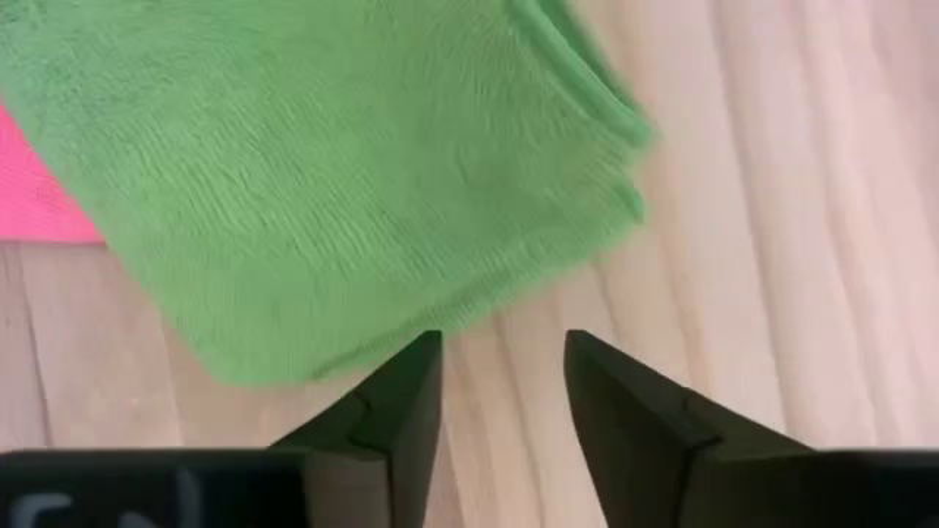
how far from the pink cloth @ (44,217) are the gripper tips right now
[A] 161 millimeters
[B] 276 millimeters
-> A
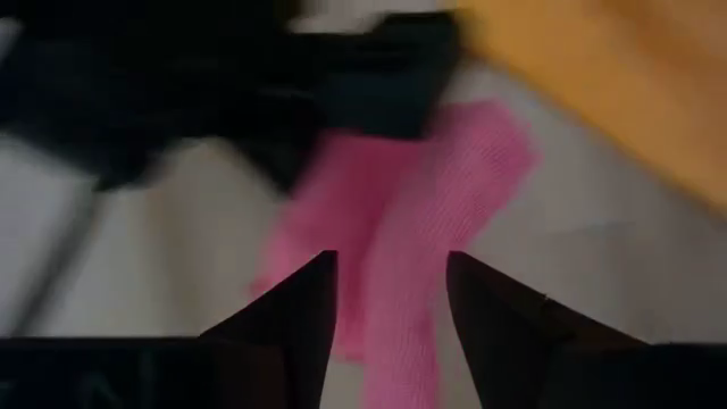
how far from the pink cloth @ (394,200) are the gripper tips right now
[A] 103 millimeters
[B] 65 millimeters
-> A
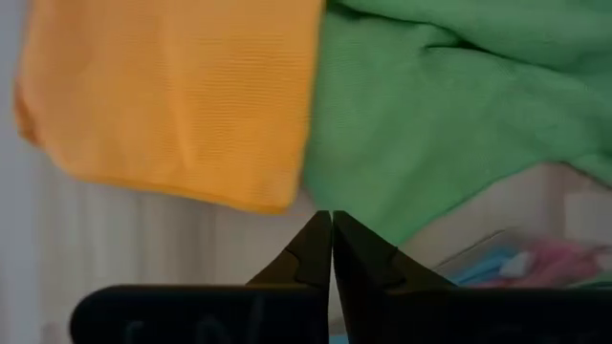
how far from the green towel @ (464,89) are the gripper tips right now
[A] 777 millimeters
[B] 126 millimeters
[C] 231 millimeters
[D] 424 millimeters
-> B
